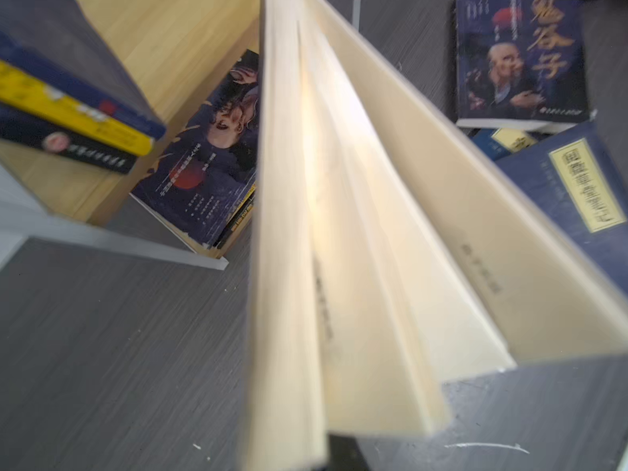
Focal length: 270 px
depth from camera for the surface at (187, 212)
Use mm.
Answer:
Around 274 mm
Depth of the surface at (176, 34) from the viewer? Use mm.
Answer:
Around 167 mm
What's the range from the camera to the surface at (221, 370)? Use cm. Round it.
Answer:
Around 32 cm
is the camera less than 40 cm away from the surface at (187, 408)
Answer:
Yes
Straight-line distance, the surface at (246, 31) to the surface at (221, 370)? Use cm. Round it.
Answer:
Around 32 cm
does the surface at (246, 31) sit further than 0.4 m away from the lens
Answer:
No
